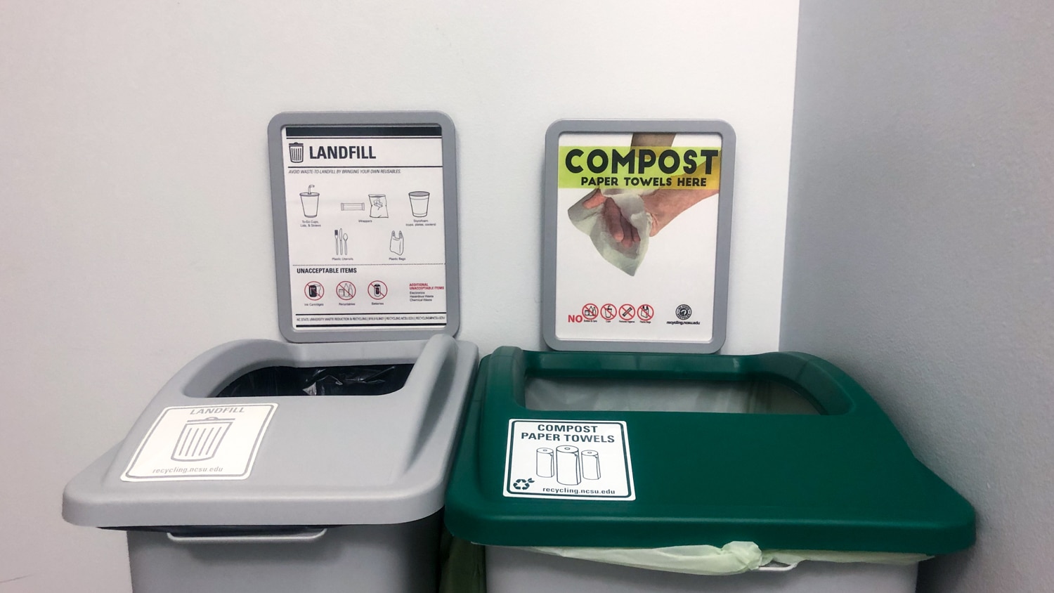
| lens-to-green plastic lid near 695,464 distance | 667 millimetres. |
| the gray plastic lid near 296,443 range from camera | 671 millimetres. |
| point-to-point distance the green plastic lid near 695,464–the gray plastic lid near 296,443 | 400 millimetres. |
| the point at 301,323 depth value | 987 millimetres. |
